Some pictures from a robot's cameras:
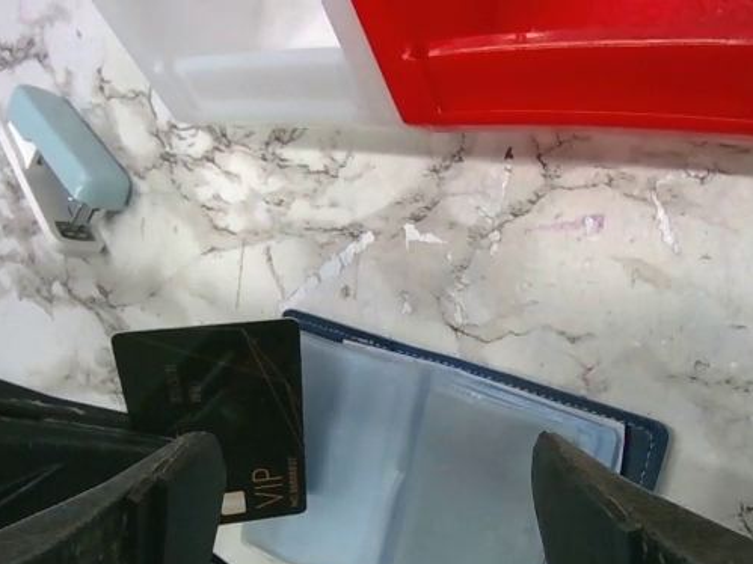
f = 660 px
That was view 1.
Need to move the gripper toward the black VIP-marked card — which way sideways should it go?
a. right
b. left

b

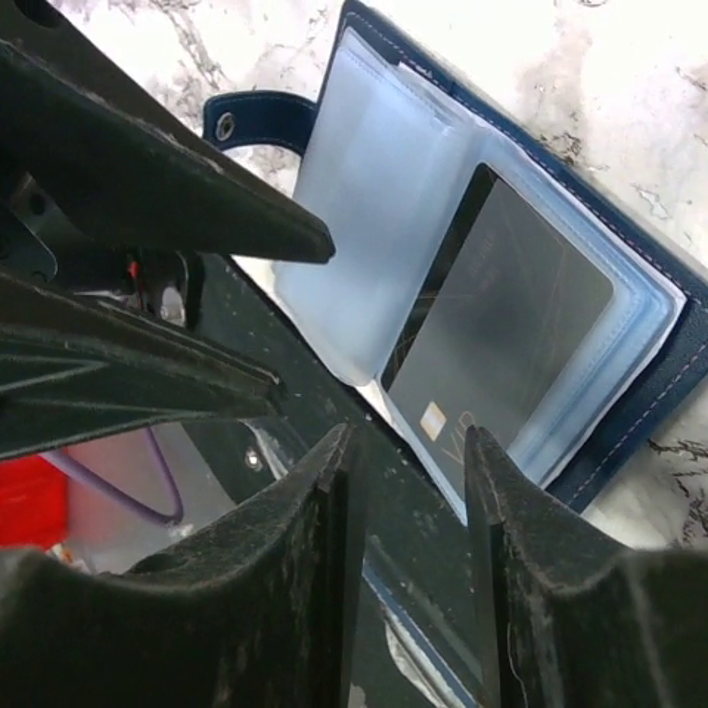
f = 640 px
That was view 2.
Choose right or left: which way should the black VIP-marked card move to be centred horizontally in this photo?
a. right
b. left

b

